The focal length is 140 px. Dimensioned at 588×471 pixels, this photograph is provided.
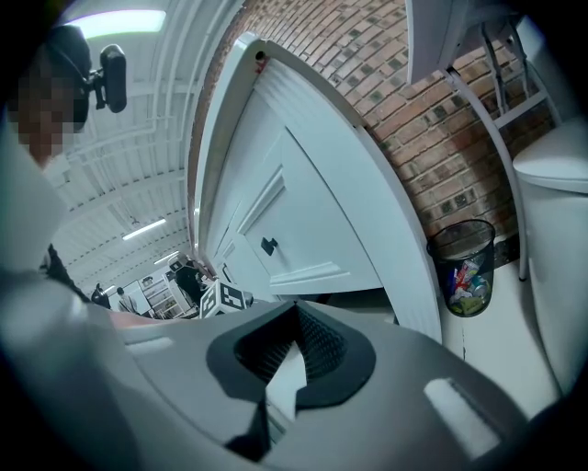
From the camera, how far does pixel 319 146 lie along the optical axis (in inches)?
4.95

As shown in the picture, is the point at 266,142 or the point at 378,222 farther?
the point at 266,142

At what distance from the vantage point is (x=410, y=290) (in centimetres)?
11.7

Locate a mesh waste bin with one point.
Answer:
(465, 267)

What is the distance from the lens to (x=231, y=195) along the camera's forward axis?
28.4 centimetres

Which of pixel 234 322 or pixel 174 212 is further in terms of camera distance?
pixel 174 212

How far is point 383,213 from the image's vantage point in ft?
0.371

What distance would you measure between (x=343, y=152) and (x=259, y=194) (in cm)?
14.1

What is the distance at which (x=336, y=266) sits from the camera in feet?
0.577

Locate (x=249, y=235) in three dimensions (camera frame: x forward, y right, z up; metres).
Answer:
(0.298, -0.102, -0.003)

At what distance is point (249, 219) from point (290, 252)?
0.349ft

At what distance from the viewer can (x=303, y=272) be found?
22.9cm

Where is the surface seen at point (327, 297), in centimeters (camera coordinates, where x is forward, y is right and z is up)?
(44.9, 11.0, -22.1)

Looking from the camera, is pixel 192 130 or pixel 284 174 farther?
pixel 192 130

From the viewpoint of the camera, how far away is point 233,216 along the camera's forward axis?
307mm

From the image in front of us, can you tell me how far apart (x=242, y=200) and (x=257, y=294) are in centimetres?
32.7

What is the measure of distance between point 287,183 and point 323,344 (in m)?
0.169

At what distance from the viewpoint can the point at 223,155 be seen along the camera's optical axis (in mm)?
236
